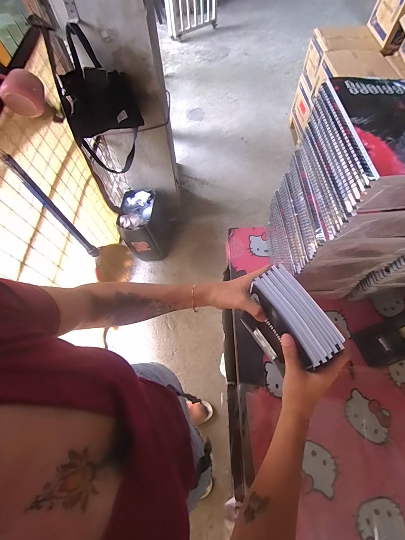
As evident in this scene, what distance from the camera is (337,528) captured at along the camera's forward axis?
1.527ft

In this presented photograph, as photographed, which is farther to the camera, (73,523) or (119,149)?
(119,149)

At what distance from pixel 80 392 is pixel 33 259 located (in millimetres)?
696

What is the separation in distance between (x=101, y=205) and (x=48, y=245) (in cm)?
44.6

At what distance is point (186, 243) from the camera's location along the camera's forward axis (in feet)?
5.853

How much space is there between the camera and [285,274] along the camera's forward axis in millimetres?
434

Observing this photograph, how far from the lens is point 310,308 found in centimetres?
41.3

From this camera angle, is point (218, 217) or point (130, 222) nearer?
point (130, 222)

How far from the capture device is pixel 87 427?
250mm

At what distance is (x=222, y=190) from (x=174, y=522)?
1.952m

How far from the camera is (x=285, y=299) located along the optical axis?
0.422m

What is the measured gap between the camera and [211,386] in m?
1.417

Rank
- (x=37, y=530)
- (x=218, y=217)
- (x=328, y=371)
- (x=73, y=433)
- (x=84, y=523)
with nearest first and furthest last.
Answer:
1. (x=37, y=530)
2. (x=84, y=523)
3. (x=73, y=433)
4. (x=328, y=371)
5. (x=218, y=217)

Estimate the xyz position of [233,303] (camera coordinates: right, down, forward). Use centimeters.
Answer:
(5.5, 5.5, 46.5)

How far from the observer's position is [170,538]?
240 mm

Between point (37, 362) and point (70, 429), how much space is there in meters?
0.063

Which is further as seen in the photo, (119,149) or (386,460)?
(119,149)

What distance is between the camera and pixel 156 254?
5.522 feet

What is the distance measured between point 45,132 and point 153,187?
752 mm

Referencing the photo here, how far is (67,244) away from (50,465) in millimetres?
904

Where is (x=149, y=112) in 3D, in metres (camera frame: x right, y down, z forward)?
(-0.232, -0.699, 1.105)

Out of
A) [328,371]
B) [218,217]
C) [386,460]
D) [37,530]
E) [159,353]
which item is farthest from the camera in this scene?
[218,217]

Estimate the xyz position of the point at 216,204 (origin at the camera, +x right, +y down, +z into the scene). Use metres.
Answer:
(0.106, -0.503, 1.924)
